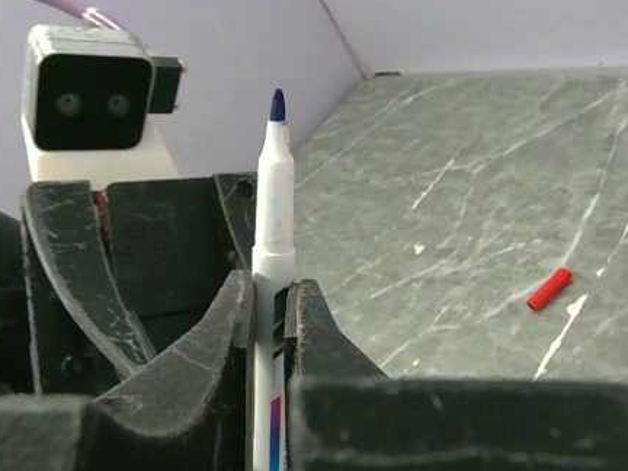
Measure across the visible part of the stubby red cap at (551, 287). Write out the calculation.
Physical size ≈ 4.5 cm
Edge pixels: (530, 309), (569, 270)
Apparent size = √((569 - 530)² + (309 - 270)²) = 55 px
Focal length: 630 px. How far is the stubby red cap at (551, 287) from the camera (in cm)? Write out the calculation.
Depth = focal length × physical size / apparent size = 630 × 4.5 / 55 = 51.5 cm
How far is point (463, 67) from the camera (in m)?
0.848
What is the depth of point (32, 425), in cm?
3.4
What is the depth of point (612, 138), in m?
0.596
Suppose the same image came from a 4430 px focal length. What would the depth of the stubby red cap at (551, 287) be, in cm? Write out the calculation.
Depth = focal length × physical size / apparent size = 4430 × 4.5 / 55 = 362.5 cm
